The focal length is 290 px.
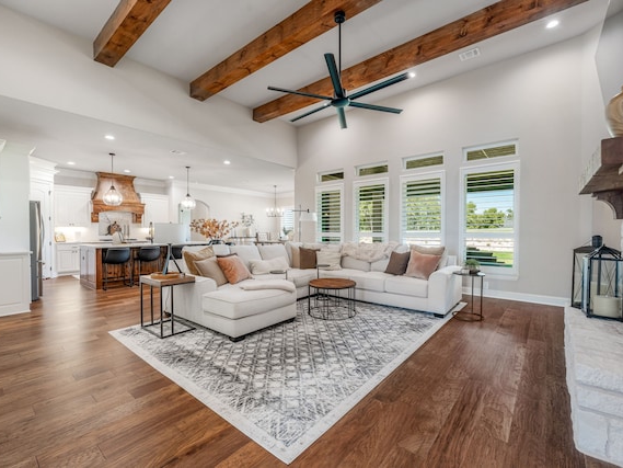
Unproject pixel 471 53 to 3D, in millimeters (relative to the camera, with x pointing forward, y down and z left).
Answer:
(4376, -2769, -2457)

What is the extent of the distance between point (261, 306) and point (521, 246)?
4.18m

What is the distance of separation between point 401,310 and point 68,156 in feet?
26.1

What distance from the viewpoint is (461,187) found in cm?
508

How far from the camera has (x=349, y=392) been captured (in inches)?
84.2

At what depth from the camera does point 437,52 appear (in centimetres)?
395

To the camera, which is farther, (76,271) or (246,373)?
(76,271)

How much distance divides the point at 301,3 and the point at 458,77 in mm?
3234

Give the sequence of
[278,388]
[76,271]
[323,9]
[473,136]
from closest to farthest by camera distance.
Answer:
[278,388], [323,9], [473,136], [76,271]

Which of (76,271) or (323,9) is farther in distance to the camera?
(76,271)

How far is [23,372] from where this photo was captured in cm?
255

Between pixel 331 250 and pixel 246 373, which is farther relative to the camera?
pixel 331 250

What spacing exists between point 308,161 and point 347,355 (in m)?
5.57

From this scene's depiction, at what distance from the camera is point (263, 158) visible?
22.1 feet

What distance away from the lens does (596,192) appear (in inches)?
103

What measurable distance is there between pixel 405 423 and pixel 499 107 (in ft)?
16.6

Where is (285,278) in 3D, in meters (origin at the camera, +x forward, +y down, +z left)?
(4.48, 0.69, 0.40)

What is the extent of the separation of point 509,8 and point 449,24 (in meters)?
0.67

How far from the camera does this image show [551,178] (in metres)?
4.29

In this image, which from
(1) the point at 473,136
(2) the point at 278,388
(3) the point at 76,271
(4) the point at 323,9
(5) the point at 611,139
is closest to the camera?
(5) the point at 611,139

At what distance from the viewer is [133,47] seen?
428cm

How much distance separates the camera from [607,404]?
150 cm

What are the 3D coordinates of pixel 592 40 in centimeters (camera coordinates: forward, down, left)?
(385, -264, -384)
